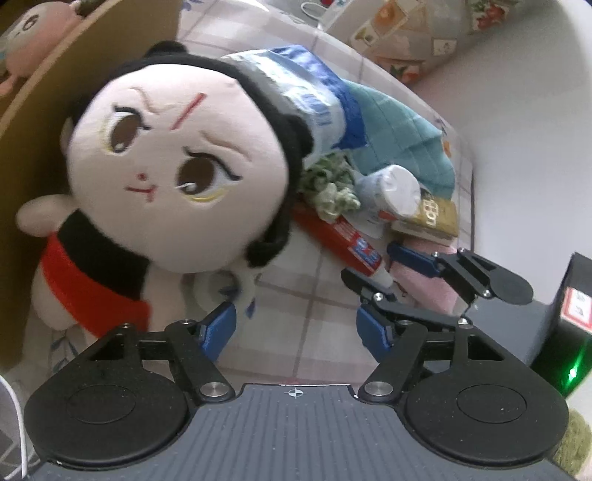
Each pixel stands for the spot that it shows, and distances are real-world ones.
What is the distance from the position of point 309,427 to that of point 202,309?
0.555 feet

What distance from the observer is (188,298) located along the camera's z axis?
0.195 m

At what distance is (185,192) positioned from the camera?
11.3 centimetres

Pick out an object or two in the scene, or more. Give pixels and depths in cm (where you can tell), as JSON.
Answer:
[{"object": "pink cloth", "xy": [429, 285], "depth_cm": 26.7}, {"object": "black-haired plush doll", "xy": [174, 163], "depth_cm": 10.9}, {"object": "pink round plush", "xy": [26, 37]}, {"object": "green light", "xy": [573, 372]}, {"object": "cardboard box", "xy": [33, 96]}]

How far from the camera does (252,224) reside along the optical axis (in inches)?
5.45

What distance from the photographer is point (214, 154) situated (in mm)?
117

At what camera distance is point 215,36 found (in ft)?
0.760

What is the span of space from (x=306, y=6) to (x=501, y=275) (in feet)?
3.988

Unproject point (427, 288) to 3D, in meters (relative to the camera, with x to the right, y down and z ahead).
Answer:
(0.137, 0.047, 0.266)

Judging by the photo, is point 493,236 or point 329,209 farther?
point 493,236

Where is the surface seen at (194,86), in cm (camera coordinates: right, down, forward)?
(-5.0, -7.7, 11.4)

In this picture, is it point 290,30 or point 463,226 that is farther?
point 463,226

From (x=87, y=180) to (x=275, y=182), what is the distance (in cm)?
9.8

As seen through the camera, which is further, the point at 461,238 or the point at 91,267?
the point at 461,238

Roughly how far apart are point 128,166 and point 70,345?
6.24 inches

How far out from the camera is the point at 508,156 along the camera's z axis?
0.339 m

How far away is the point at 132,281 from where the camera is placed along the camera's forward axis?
12.1 centimetres

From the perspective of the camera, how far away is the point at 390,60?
1.672 feet
